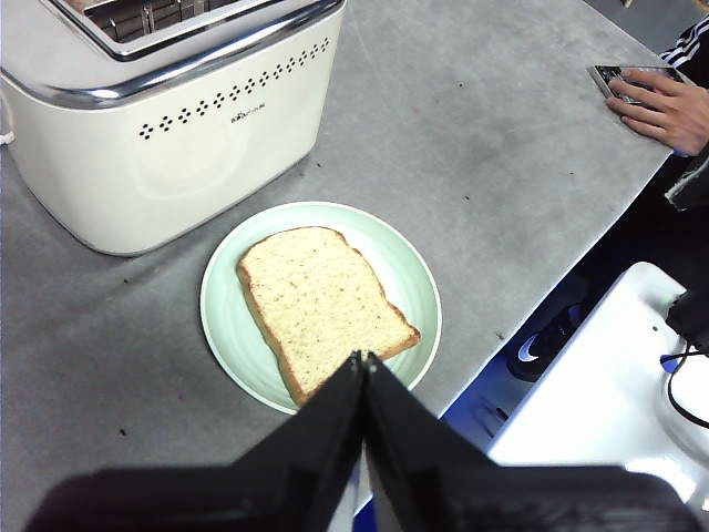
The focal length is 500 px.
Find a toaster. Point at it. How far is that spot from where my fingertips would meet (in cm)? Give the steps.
Where the fingertips would meet: at (362, 368), depth ≈ 13.3 cm
Toaster: at (165, 132), depth ≈ 31.9 cm
Ahead = object depth - fingertip depth = 31.9 - 13.3 = 18.6 cm
Right of the fingertips ≈ -12.4 cm
Down from the fingertips ≈ -11.2 cm
Distance = √(ahead² + right² + down²) = √(18.6² + (-12.4)² + (-11.2)²) = 25.0 cm
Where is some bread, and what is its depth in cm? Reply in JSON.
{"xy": [319, 305], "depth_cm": 42.2}
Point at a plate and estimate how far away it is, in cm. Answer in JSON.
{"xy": [417, 293], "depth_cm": 45.4}
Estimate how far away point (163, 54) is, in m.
0.295
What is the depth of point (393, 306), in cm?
43.6
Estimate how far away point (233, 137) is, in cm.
37.6
